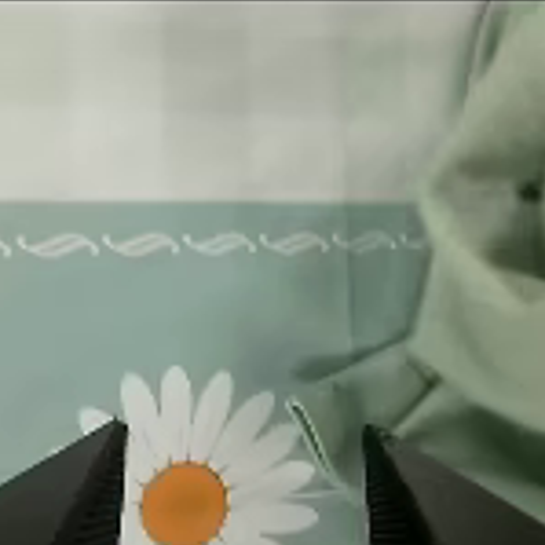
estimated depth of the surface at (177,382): 37.0 cm
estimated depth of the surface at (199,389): 37.3 cm
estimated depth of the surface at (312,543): 38.2 cm
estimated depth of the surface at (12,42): 36.2 cm
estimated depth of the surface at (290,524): 38.0 cm
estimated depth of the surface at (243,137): 39.2 cm
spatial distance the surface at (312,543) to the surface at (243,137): 18.2 cm
